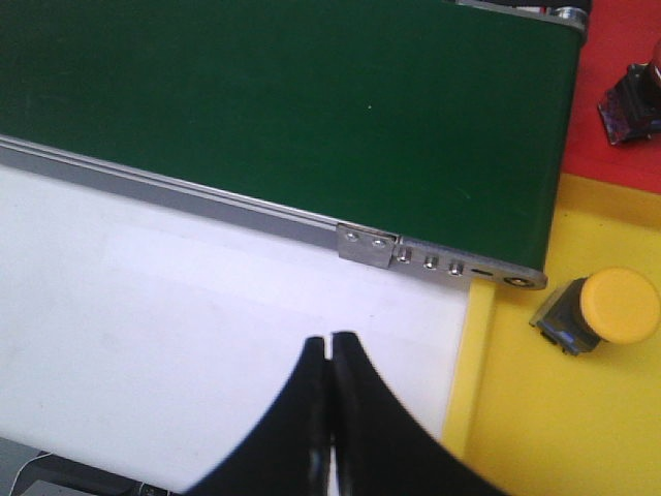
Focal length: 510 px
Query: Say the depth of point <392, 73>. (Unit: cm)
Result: 30.0 centimeters
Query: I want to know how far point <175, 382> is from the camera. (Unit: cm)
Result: 32.0 centimeters
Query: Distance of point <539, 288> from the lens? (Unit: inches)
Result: 10.9 inches
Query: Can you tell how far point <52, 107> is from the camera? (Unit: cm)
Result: 30.1 centimeters
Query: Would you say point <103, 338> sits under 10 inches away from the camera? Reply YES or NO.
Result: NO
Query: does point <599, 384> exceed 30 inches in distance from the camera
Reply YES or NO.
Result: NO
